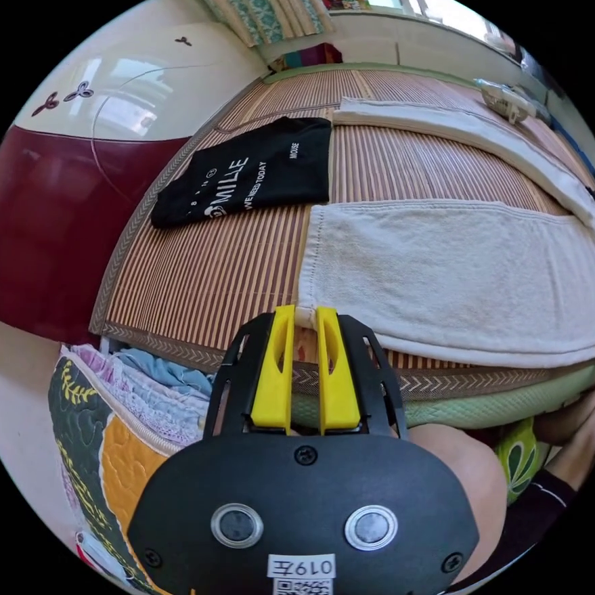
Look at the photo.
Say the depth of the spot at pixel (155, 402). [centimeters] roughly 15.9 centimeters
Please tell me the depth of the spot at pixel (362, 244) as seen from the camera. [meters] roughly 0.237 meters
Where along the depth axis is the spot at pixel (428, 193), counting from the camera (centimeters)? roughly 24.7 centimeters
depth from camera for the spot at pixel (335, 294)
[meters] roughly 0.230 meters
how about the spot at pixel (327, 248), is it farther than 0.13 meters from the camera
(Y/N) Y
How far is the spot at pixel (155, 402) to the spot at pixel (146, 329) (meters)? roughly 0.221 meters
